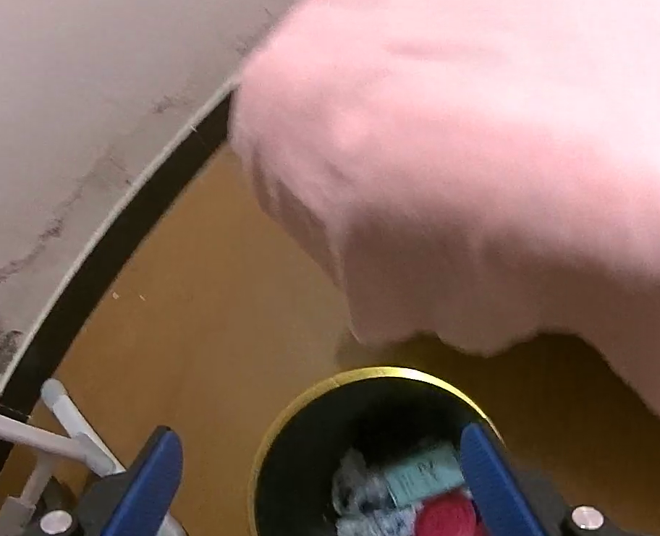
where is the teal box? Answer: it's inside the dark round bin with the gold rim.
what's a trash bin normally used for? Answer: it's used for holding rubbish until it gets thrown out.
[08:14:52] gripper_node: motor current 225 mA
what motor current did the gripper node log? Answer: 225 mA
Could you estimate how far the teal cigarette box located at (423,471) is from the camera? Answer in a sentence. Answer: The distance from the camera to the teal cigarette box located at (423,471) comes out to 50.2cm.
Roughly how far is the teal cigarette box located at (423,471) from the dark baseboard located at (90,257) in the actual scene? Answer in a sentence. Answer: The distance separating the teal cigarette box located at (423,471) and the dark baseboard located at (90,257) is roughly 80.8cm.
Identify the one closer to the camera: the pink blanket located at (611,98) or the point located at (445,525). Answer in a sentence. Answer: Comparing how far the pink blanket located at (611,98) and the point located at (445,525) are from the camera, the nearer is the pink blanket.
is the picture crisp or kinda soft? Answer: a bit soft and blurry
